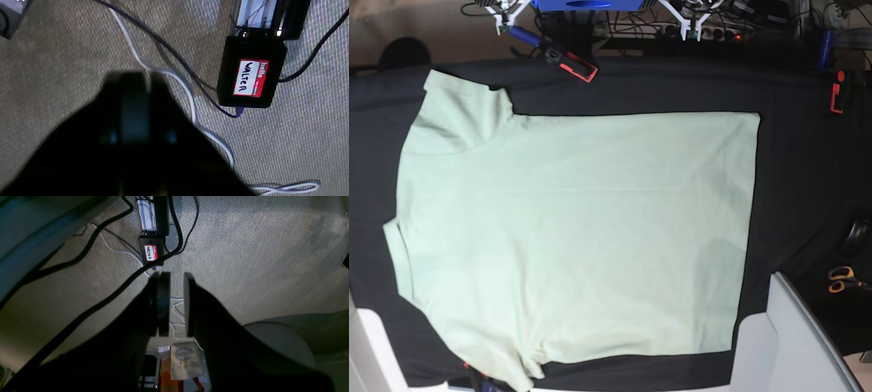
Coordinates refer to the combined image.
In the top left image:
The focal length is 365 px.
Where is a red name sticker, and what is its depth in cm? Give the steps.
Pixel: (251, 79)
Opposite edges: (247, 95), (254, 61)
Span in pixels = √((254 − 247)² + (95 − 61)²) = 35 px
Real span ≈ 7.2 cm
Distance = focal length × real span / span in pixels = 365 × 7.2 / 35 = 75.1 cm
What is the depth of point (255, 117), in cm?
83.3
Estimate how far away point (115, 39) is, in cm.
73.7
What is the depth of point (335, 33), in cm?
70.3
